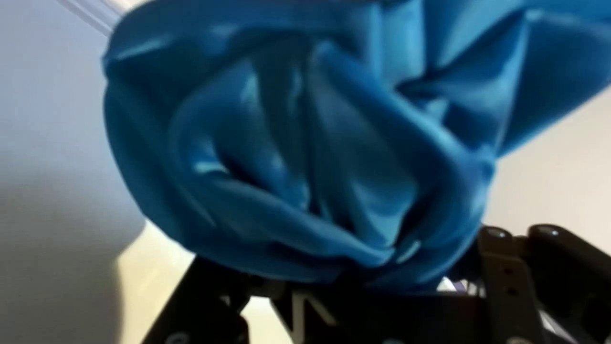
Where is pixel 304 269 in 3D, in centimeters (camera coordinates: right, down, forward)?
(-0.1, 2.7, 9.8)

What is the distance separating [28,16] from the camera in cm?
19.3

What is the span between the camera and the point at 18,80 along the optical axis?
0.158 metres

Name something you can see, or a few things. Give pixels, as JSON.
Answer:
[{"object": "umbrella", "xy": [305, 157]}]

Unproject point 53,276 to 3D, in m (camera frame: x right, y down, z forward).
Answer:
(-0.090, 0.036, 0.124)

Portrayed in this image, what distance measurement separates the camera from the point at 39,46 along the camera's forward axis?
0.601 feet

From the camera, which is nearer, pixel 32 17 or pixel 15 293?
pixel 15 293

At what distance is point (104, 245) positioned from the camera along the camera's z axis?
14.6 cm

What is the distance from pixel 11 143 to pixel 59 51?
80 mm

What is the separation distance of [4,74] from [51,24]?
66 millimetres

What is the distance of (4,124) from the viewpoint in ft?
0.457

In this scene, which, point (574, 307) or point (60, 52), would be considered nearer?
point (574, 307)

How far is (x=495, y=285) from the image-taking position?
0.290ft

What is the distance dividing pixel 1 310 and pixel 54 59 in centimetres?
13.5

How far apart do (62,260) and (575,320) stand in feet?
0.568

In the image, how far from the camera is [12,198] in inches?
4.99

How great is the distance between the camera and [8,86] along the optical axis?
0.152 m

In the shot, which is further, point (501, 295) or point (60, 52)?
point (60, 52)
